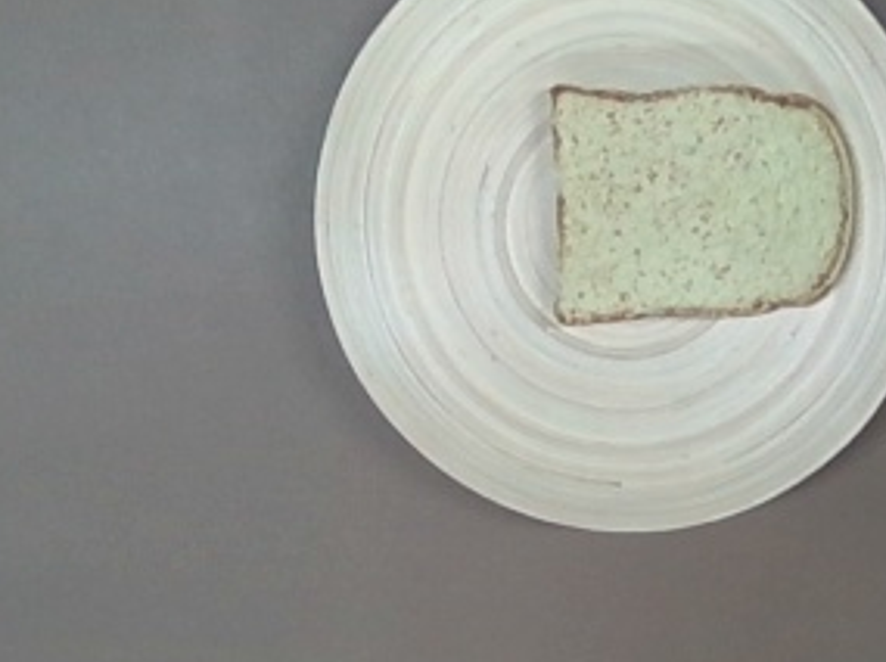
Question: From the middle of the image, which direction, left or right, should a sideways sweep go so that it reaches the border having never met the plate at (632, 427)? Format: JSON
Answer: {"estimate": "left"}

Question: After mirroring the image top-to-bottom, is the plate at (632, 427) on the right or left side? Format: JSON
Answer: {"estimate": "right"}

